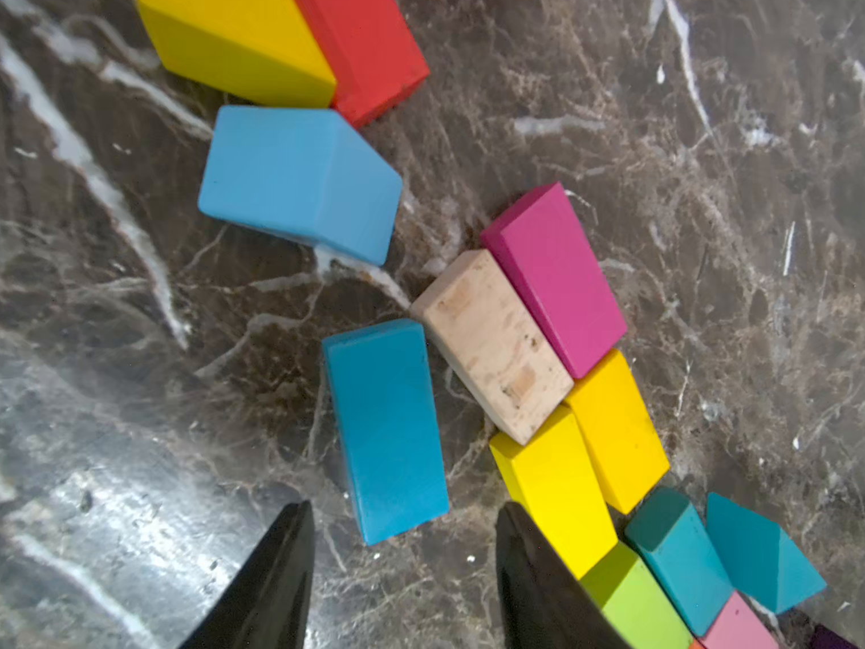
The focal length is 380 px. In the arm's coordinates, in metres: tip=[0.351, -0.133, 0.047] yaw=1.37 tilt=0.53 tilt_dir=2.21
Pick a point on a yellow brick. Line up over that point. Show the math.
Yellow brick: at (548, 474)
Going straight down, the gripper lands at: (376, 481)
Offset right in the picture ~ 0.064 m
Offset up in the picture ~ -0.009 m
Picture right, in the arm's axes = (cos(yaw), sin(yaw)) = (cos(1.37), sin(1.37)) = (0.199, 0.980)
Picture up, in the arm's axes = (-sin(yaw), cos(yaw)) = (-0.980, 0.199)
Move = offset right * picture right + offset up * picture up = 0.064 * (0.199, 0.980) + (-0.009) * (-0.980, 0.199) = (0.022, 0.061) m
Target = tip + move = (0.351, -0.133) + (0.022, 0.061) = (0.373, -0.072) m
Distance to move = sqrt(0.022**2 + 0.061**2) = 0.065 m
Already lined up (within 0.02 m)? 0.065 >= 0.02, so no
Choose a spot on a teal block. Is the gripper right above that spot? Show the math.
Teal block: at (665, 531)
Going straight down, the gripper lands at: (376, 481)
Offset right in the picture ~ 0.129 m
Offset up in the picture ~ -0.045 m
Picture right, in the arm's axes = (cos(yaw), sin(yaw)) = (cos(1.37), sin(1.37)) = (0.199, 0.980)
Picture up, in the arm's axes = (-sin(yaw), cos(yaw)) = (-0.980, 0.199)
Move = offset right * picture right + offset up * picture up = 0.129 * (0.199, 0.980) + (-0.045) * (-0.980, 0.199) = (0.070, 0.117) m
Target = tip + move = (0.351, -0.133) + (0.070, 0.117) = (0.421, -0.016) m
Distance to move = sqrt(0.070**2 + 0.117**2) = 0.136 m
Lined up (within 0.02 m)? 0.136 >= 0.02, so no
